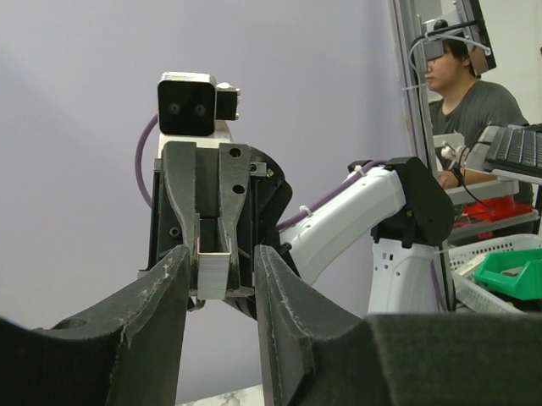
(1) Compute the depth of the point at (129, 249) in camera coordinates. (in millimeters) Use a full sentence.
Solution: From the lens, the point at (129, 249) is about 710 mm away.
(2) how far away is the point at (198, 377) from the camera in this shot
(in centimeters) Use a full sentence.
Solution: Seen from the camera, the point at (198, 377) lies at a depth of 77.6 cm.
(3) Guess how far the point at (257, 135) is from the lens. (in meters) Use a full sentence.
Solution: Seen from the camera, the point at (257, 135) lies at a depth of 0.716 m.
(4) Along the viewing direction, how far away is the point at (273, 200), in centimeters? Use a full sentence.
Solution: The point at (273, 200) sits 35.3 cm from the camera.
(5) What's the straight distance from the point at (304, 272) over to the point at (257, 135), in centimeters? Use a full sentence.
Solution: The estimated distance from the point at (257, 135) to the point at (304, 272) is 40.3 cm.
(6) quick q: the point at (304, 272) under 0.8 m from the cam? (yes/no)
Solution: yes
